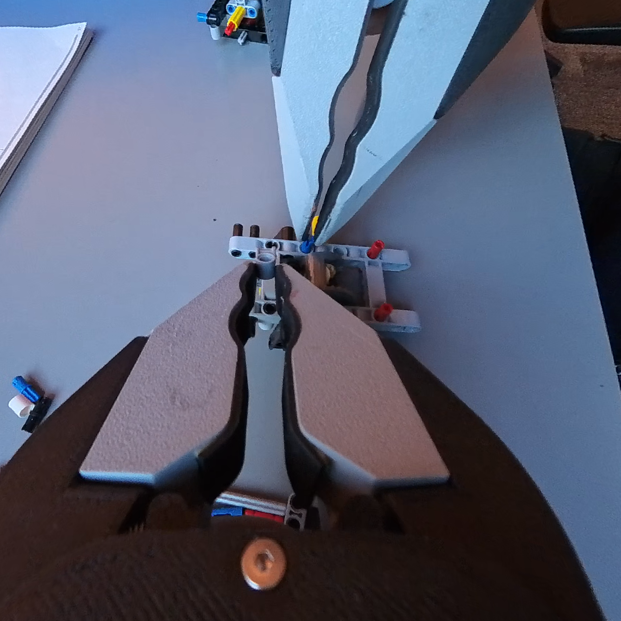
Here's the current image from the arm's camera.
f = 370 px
| distance from camera to the blue pin seen at 305,245 | 16.6 cm |
| far object the worktop seen at 130,165 vs pixel 258,327 | the worktop seen at 130,165 |
| distance from camera to pixel 83,34 | 26.0 cm |
| measured distance the blue pin seen at 305,245 to the worktop seen at 130,165 | 13.7 cm |
| pixel 346,412 or pixel 558,399 in front | pixel 346,412 |
